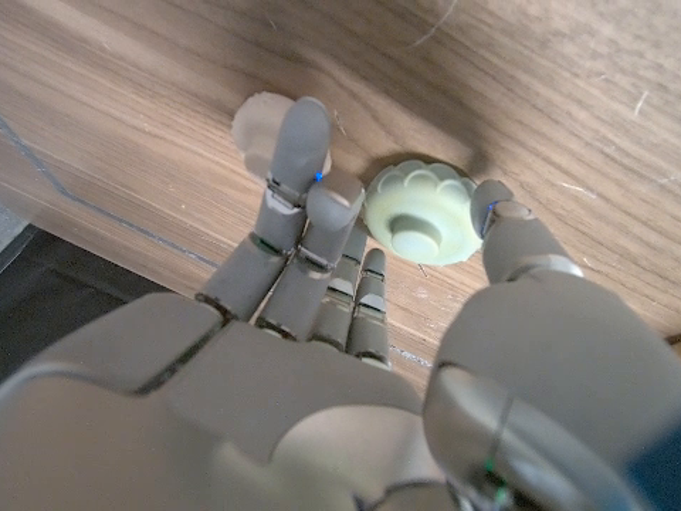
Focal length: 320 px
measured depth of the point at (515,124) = 0.118 m.
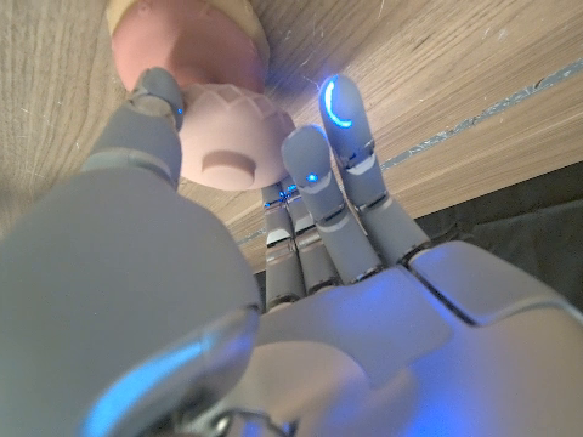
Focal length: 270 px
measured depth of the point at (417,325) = 0.061 m.
